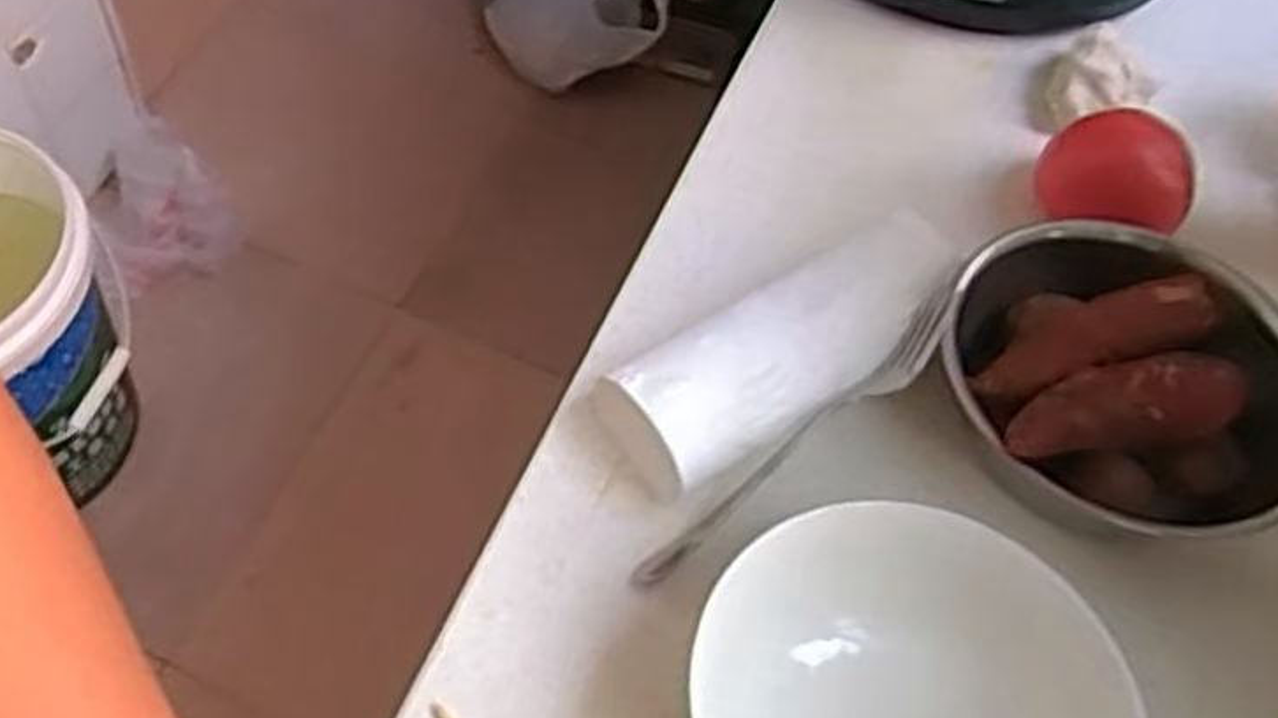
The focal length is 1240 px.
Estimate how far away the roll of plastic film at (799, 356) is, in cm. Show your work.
Endpoints: (618, 453), (959, 249)
Actual size ≈ 18.1 cm
Apparent size = √((959 − 618)² + (453 − 249)²) = 397 px
Depth = focal length × actual size / apparent size = 1240 × 18.1 / 397 = 56.5 cm
